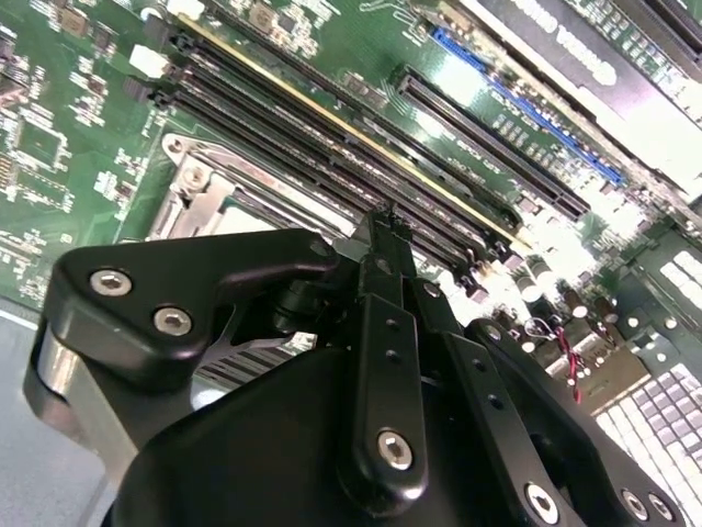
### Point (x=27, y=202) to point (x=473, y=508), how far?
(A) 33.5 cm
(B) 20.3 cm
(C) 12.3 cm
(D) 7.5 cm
B

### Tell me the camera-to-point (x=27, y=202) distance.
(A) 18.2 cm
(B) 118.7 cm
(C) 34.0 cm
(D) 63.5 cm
A

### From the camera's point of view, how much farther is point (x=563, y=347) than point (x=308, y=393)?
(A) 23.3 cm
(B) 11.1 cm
B

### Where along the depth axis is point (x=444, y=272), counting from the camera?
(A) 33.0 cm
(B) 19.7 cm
B

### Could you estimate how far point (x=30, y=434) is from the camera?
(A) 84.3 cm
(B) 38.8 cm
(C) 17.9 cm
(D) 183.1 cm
C

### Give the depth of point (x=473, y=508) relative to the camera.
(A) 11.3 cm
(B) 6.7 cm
B

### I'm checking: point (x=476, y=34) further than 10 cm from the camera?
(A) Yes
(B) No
B

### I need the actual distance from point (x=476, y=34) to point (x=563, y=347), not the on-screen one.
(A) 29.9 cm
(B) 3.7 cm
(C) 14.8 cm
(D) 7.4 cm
C

